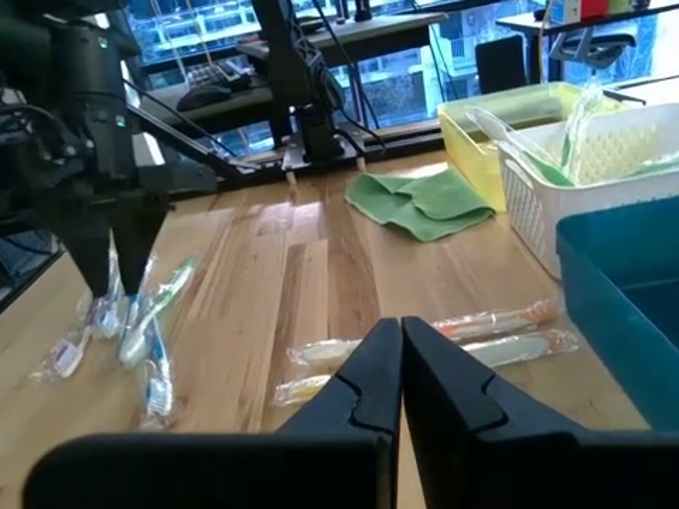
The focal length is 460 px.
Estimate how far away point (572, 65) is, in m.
3.198
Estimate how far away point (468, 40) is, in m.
3.499
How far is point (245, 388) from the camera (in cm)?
32.4
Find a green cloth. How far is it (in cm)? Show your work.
Location: (433, 205)
Edges: (359, 210), (485, 202)
Span in the image = sqrt((485 - 359)^2 + (210 - 202)^2) = 126 px
Real span ≈ 14.7 cm
Distance = focal length * real span / span in the image = 460 * 14.7 / 126 = 53.7 cm
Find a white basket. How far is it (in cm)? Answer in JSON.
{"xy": [638, 135], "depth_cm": 43.8}
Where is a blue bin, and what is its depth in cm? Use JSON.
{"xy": [638, 249], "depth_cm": 32.9}
